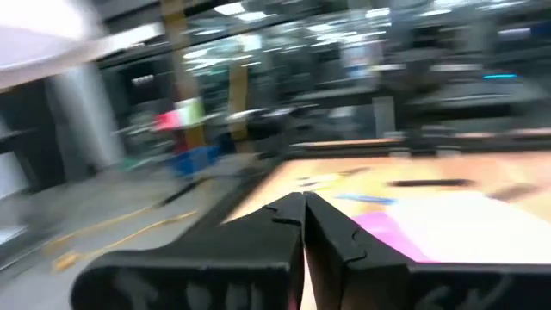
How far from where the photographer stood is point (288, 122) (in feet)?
7.28

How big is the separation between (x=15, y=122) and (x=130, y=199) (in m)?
1.81

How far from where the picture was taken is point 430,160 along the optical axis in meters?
0.65

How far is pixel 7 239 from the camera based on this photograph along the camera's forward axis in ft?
8.06

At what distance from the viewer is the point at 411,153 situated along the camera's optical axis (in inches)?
27.57

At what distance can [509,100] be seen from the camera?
2.775ft

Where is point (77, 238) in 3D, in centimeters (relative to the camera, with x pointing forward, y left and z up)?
(249.2, 181.6, -72.8)

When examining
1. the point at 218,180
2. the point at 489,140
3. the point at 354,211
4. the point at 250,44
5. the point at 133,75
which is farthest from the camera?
the point at 133,75

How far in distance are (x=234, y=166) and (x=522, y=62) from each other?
3.35 m

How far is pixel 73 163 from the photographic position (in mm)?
4009

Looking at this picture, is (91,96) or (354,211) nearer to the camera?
(354,211)

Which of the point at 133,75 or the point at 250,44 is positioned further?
the point at 133,75

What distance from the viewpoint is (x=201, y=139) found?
397.0cm

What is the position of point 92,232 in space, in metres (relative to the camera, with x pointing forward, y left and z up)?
(2.537, 1.705, -0.693)

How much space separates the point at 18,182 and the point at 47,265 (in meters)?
1.89

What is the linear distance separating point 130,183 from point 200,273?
426.3 cm

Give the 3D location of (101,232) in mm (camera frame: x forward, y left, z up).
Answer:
(2528, 1619, -682)

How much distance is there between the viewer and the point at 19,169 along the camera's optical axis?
334.1 cm

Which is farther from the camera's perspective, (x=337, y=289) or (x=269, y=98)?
(x=269, y=98)

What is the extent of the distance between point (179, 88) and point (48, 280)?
2.91 meters

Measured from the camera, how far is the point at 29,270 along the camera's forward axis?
209.6 centimetres

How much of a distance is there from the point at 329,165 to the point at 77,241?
2.65 metres

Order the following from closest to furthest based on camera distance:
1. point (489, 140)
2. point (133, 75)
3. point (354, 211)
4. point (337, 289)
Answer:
point (337, 289)
point (354, 211)
point (489, 140)
point (133, 75)
